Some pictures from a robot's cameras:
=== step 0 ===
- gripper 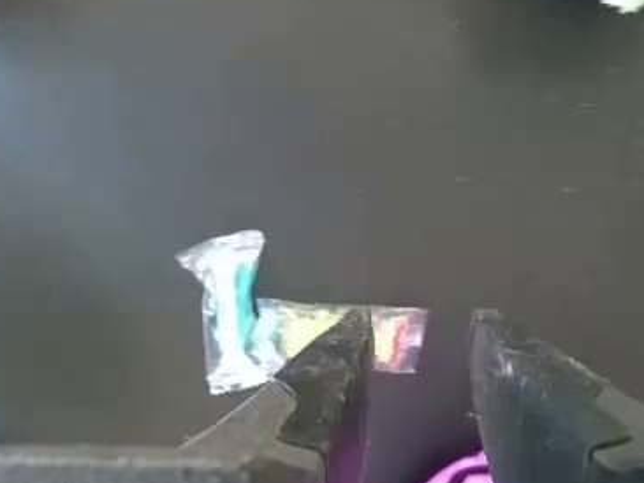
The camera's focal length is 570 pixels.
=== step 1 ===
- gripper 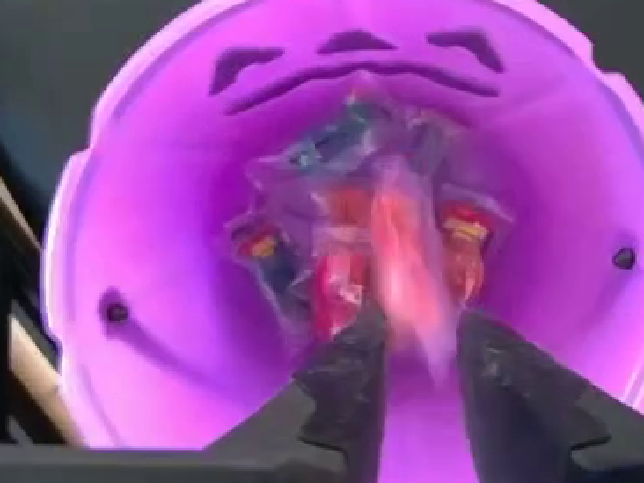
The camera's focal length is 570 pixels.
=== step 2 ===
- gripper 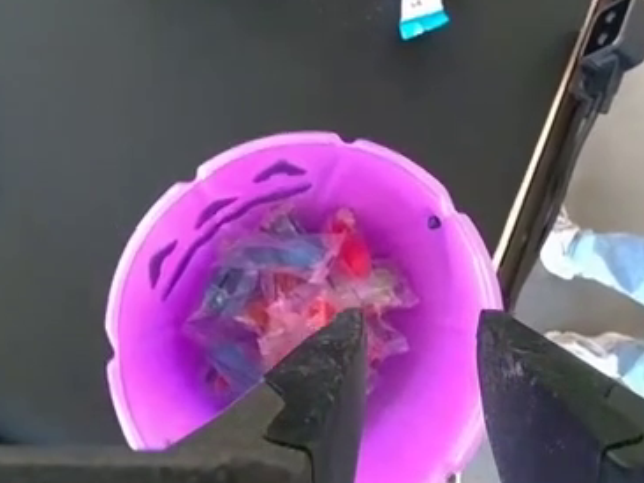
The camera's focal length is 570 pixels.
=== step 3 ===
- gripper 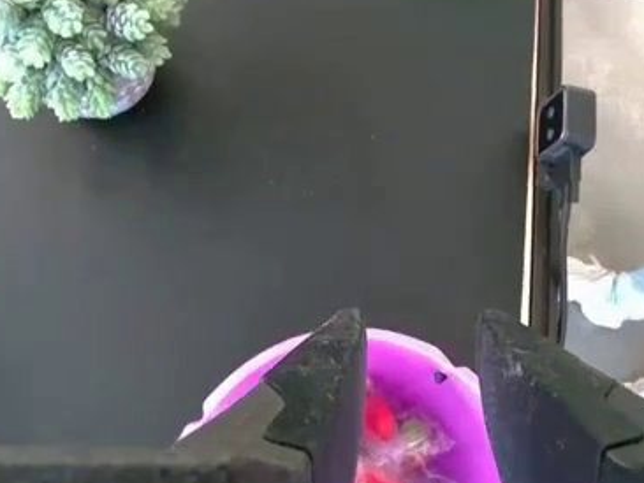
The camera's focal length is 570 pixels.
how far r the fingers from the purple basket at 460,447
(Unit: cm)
26.7
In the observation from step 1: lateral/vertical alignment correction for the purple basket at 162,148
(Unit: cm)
left 7.9, up 2.0
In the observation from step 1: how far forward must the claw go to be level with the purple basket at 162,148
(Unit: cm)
8.6
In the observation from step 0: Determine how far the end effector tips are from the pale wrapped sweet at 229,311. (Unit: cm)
18.1
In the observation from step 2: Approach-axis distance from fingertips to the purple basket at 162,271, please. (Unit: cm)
16.3
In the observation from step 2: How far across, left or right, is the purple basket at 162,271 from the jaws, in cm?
left 11.6
